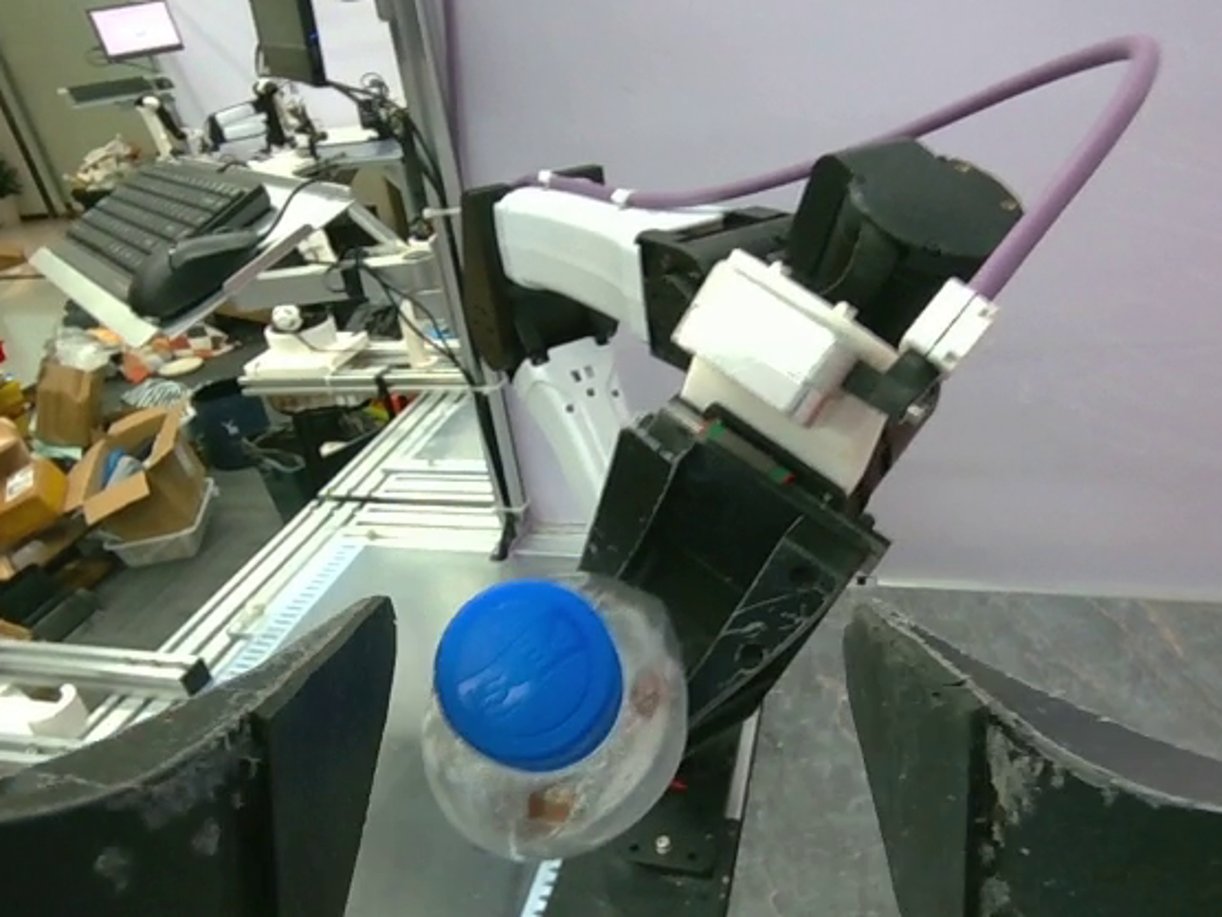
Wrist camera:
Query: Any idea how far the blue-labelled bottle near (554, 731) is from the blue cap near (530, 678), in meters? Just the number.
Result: 0.010
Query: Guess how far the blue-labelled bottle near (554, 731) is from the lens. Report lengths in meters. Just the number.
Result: 0.145
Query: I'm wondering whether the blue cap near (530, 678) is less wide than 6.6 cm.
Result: Yes.
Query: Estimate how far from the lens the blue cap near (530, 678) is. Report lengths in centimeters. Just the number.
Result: 14.4
